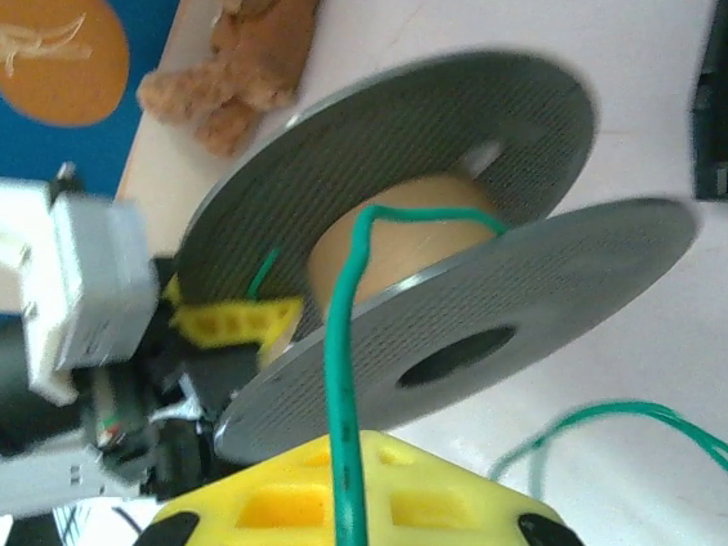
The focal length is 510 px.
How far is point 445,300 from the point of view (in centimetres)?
14.0

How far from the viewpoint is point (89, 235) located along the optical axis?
0.482 ft

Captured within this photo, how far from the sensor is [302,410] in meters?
0.168

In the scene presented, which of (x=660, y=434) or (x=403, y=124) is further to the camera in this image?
(x=660, y=434)

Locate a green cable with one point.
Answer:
(344, 392)

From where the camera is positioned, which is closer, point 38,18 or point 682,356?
point 682,356

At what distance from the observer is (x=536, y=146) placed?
208 millimetres

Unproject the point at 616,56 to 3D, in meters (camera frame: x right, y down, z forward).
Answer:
(0.195, -0.168, 0.393)

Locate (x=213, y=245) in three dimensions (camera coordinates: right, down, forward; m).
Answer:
(-0.056, -0.010, 0.185)

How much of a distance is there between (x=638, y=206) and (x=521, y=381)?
29.5cm

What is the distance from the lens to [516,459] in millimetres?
406

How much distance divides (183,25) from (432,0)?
325 mm

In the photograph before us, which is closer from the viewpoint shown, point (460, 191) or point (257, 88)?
point (460, 191)

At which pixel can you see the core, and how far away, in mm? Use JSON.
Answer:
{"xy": [393, 231], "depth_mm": 189}

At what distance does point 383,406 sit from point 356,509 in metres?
0.150

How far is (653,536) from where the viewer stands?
0.337 meters

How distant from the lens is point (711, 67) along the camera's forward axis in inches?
11.05

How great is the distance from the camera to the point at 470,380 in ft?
0.760

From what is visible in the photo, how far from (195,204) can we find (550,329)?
26.45 inches
